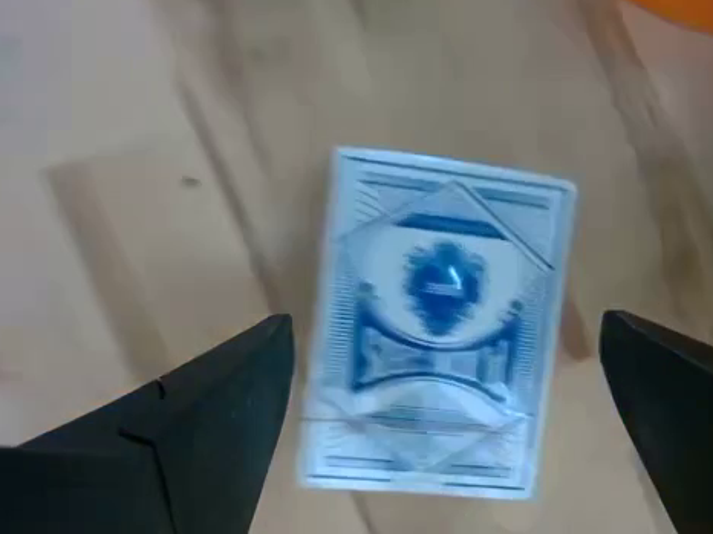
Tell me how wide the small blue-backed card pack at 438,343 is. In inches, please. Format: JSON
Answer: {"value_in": 2.5}
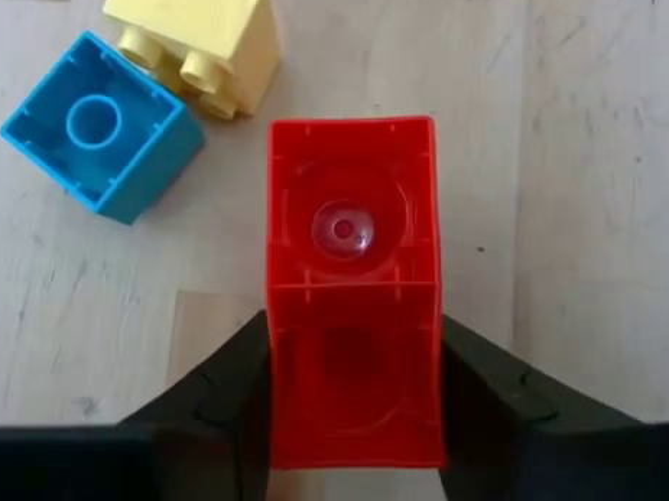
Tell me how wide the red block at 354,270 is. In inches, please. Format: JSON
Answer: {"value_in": 1.2}
